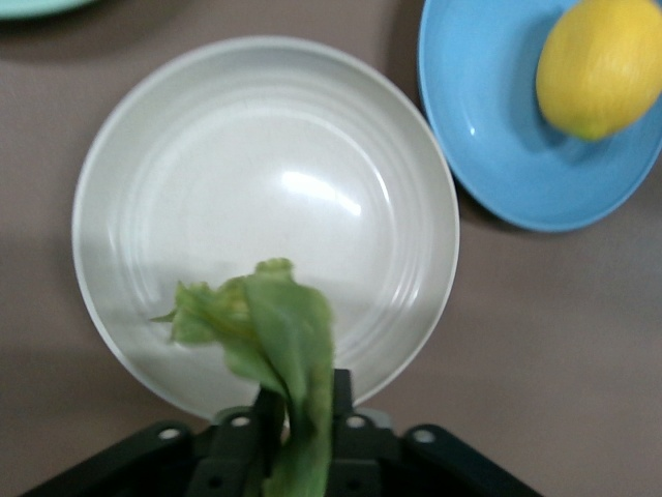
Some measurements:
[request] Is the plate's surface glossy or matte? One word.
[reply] Glossy
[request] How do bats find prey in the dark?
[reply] Many bats use echolocation, making calls and listening for the echoes.
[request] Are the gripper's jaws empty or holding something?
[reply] Holding something
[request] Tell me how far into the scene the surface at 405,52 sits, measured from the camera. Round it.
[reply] 0.24 meters.
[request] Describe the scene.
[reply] A black gripper holds a green leaf over a white plate on a brownish-grey surface. To the upper right, a yellow lemon sits on a blue plate. The edge of a pale green object shows in the top left corner.
